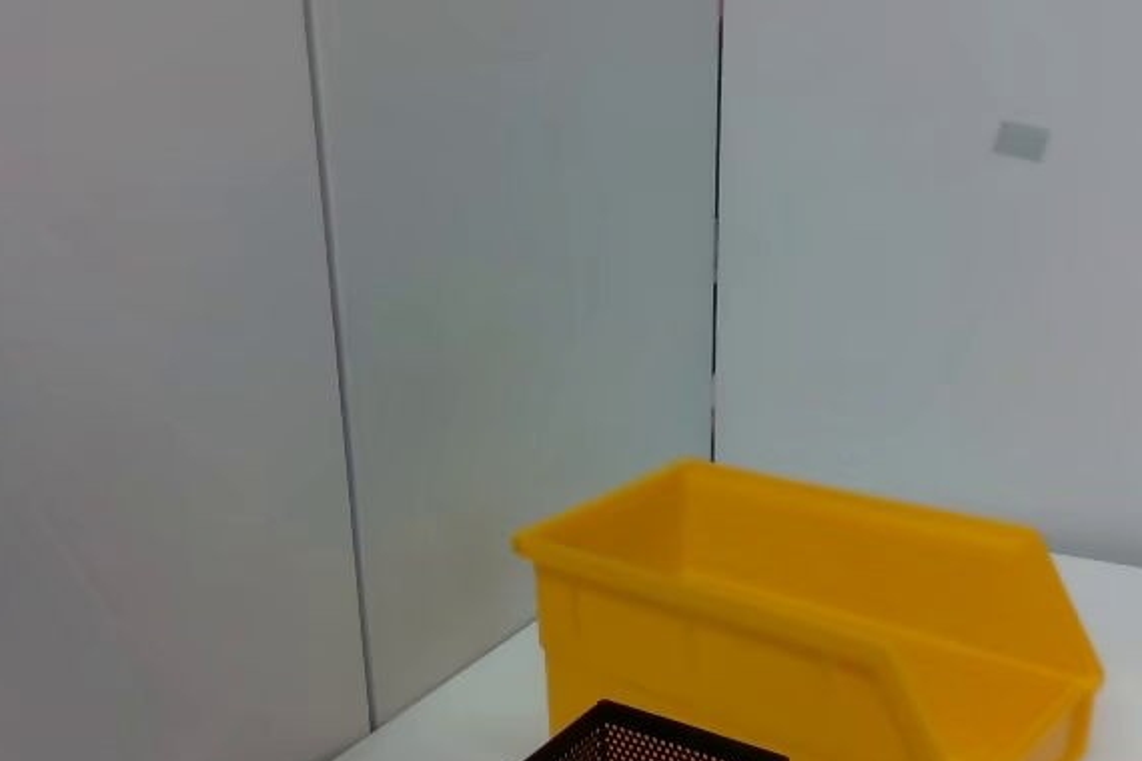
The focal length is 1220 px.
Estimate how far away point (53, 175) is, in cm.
44.8
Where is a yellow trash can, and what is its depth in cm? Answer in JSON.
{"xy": [858, 681], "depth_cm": 45.8}
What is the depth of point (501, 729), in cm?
63.2
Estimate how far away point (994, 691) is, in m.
0.55
